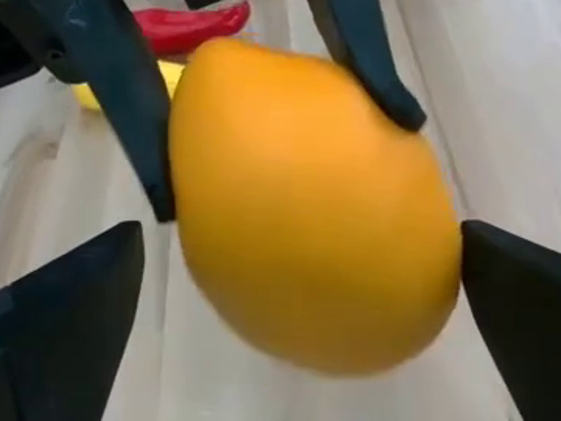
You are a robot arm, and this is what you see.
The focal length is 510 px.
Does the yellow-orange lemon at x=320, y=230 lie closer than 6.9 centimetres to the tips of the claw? Yes.
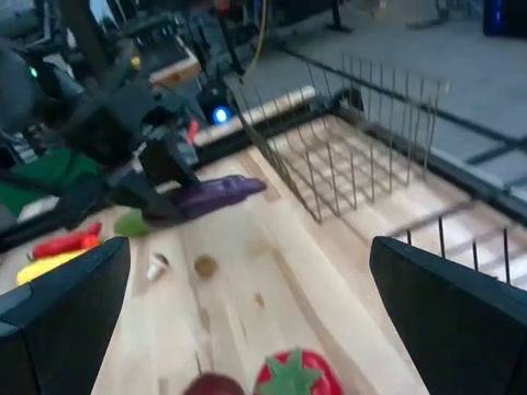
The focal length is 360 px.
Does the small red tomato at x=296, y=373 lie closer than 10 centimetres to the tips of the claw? No.
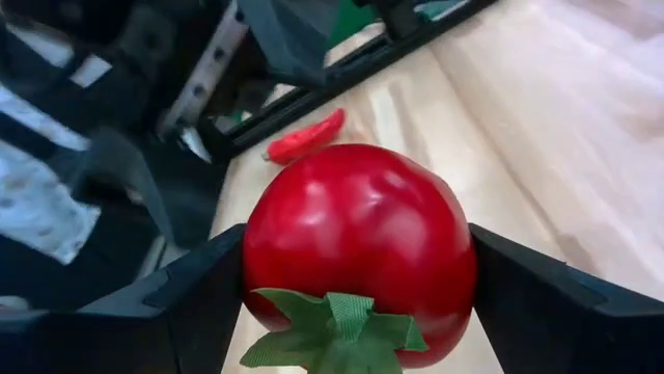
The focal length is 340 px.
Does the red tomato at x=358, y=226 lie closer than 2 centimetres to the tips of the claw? No.
